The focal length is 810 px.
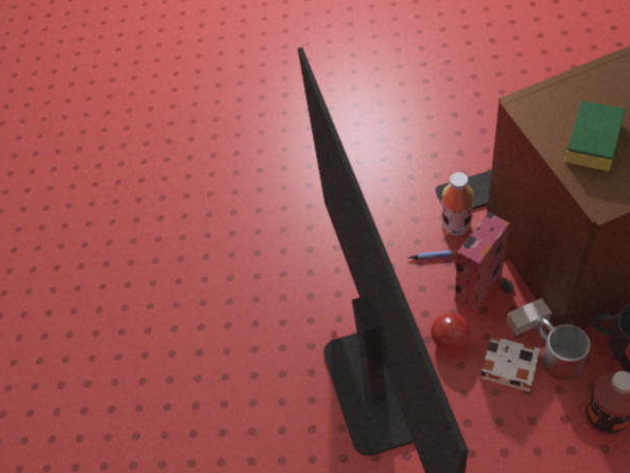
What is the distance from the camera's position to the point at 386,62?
1843mm

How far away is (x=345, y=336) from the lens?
1469 mm

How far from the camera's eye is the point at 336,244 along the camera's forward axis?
159.1 centimetres

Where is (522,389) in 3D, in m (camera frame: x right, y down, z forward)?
(0.346, 0.255, 1.387)

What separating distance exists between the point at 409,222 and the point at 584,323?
0.373 metres

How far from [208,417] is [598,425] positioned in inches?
25.29

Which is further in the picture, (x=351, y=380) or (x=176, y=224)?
(x=176, y=224)

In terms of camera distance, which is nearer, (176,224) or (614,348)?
(614,348)

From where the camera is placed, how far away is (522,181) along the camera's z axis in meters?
1.330

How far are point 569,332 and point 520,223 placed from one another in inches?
7.79

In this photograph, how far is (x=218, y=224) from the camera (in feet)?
5.411

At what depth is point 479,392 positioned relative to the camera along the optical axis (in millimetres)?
1396

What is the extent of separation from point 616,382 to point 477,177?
0.534m

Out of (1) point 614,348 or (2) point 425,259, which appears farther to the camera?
(2) point 425,259

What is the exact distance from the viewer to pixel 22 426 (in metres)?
1.451

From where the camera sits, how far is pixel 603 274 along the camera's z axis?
1290mm

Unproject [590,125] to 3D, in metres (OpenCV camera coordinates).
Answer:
(0.398, -0.161, 1.205)

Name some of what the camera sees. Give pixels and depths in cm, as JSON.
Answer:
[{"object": "box", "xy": [481, 261], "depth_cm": 134.4}, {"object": "mug", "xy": [564, 346], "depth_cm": 142.0}, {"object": "bottle", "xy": [613, 403], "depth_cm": 124.8}, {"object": "block", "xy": [527, 316], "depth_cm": 143.0}]
